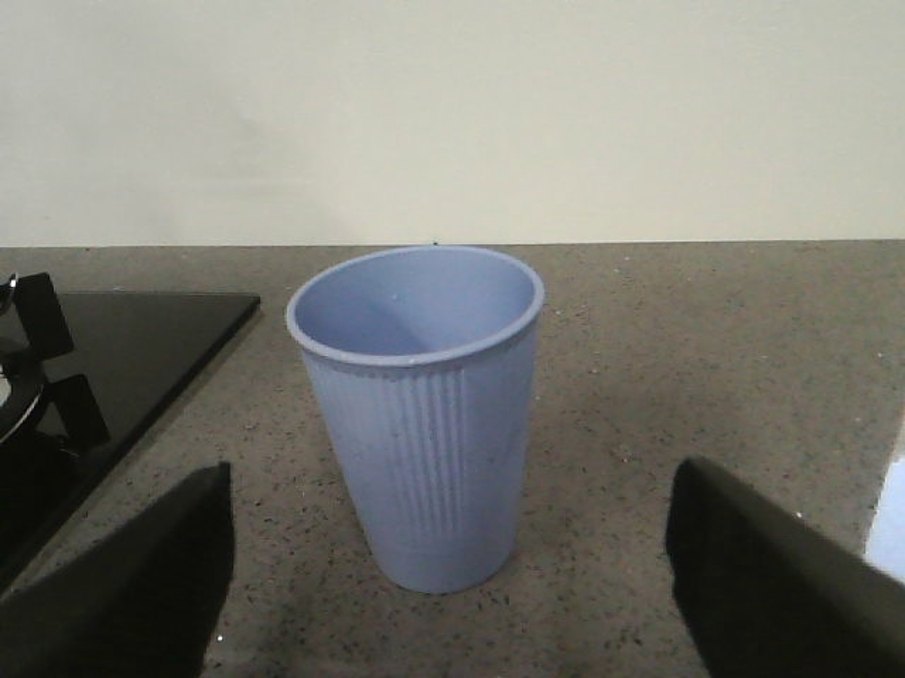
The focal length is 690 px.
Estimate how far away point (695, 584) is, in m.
0.108
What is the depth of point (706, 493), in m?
0.103
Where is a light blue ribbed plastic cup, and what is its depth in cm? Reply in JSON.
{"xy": [416, 335], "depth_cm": 26.7}
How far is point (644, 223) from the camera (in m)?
0.512
